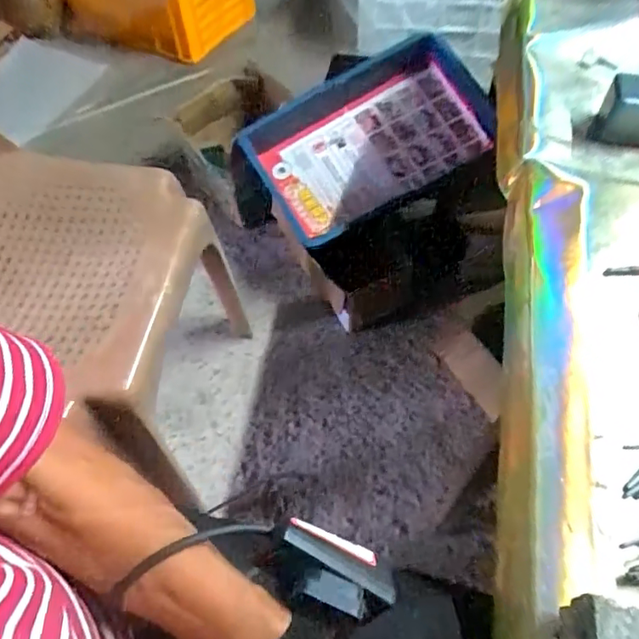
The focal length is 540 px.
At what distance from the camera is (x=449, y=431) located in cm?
92.5

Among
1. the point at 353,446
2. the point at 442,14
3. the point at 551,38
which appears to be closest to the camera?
the point at 551,38

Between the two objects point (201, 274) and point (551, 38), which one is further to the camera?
point (201, 274)

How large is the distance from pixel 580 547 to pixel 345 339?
2.311ft

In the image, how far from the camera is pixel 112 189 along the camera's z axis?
0.71m

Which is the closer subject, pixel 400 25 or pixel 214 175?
pixel 214 175

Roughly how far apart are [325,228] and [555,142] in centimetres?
50.9

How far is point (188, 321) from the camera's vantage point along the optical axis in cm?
108.9

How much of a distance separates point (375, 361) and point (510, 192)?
505 mm

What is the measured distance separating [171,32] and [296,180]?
0.57 m

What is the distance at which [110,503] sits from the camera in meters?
0.27

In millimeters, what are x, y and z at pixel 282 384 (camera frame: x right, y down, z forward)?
(-68, 119, 994)

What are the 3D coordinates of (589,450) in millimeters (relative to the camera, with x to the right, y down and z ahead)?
(185, 90, 374)

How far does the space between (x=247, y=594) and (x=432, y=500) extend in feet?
2.25

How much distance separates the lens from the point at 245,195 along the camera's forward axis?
110.6cm

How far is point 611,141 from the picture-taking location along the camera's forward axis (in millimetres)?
535

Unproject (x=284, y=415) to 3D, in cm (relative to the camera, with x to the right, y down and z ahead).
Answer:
(-6.3, 17.1, 96.5)

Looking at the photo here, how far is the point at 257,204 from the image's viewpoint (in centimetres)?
111.3

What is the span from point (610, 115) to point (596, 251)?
0.16 metres

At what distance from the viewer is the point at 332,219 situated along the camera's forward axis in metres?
1.00

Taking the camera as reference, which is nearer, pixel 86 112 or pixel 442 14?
pixel 442 14

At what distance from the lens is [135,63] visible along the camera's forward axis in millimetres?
1357

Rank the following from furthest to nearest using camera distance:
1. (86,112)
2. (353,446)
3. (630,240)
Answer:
(86,112) → (353,446) → (630,240)
